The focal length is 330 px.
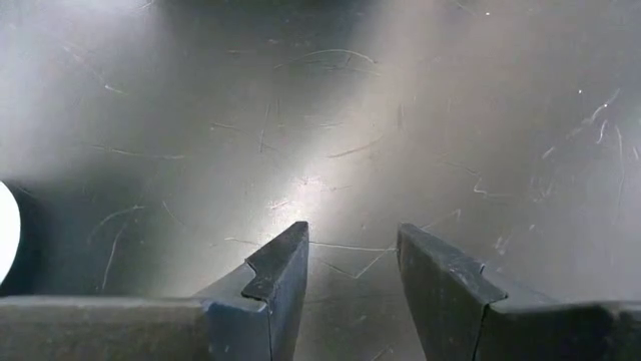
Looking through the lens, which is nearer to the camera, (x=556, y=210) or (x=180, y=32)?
(x=556, y=210)

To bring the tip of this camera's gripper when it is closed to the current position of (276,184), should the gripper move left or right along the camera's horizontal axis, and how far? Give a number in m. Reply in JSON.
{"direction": "left", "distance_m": 0.036}

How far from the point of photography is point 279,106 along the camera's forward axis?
19.2 cm

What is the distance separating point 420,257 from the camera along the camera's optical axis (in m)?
0.085

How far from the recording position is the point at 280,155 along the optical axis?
0.183 metres

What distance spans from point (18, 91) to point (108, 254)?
0.416 ft

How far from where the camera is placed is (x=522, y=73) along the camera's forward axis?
0.192 metres

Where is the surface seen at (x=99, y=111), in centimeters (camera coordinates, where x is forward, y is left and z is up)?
(19.6, 13.6, 4.3)

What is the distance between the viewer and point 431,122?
18.5cm

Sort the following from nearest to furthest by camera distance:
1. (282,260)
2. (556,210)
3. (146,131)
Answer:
(282,260), (556,210), (146,131)

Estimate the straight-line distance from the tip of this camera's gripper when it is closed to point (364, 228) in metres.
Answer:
0.061

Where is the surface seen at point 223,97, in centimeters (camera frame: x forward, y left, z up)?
(19.5, 6.0, 5.2)

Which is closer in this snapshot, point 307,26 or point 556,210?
point 556,210

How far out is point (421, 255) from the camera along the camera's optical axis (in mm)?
84

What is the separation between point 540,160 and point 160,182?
211mm

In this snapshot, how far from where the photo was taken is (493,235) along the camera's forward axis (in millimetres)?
166

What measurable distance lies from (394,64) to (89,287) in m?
0.209

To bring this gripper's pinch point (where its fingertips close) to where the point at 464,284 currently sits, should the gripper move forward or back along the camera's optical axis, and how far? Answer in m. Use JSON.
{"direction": "back", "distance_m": 0.044}

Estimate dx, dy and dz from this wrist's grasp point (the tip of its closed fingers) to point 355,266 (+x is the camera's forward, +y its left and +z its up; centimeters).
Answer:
(5.5, -0.6, -2.3)

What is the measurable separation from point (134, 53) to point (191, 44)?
37 mm

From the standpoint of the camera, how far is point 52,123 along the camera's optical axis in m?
0.194

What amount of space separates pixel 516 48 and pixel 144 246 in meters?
0.244

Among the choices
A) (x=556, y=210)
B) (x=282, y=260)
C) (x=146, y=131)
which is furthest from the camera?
(x=146, y=131)

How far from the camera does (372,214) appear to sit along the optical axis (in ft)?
0.563

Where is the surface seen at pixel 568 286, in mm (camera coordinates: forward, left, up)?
(158, -120, -51)

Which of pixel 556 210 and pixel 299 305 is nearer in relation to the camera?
pixel 299 305

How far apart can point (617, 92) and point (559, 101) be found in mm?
34
